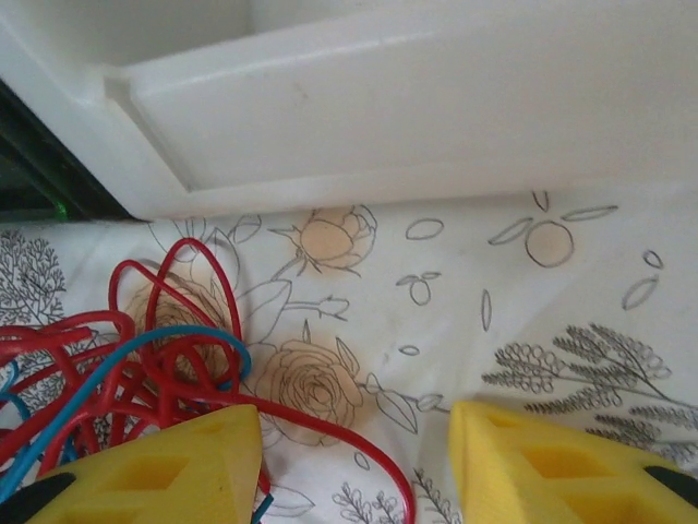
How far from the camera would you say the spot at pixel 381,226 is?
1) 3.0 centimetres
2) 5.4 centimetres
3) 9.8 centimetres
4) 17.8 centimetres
3
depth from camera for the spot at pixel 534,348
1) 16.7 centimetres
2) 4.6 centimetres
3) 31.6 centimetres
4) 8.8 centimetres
4
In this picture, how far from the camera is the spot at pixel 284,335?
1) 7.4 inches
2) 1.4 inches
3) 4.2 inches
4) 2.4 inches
3
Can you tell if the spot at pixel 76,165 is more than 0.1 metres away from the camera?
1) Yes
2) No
2
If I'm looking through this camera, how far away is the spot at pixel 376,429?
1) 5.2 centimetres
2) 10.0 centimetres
2
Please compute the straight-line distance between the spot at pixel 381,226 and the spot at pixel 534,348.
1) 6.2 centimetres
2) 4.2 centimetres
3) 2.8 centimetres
2
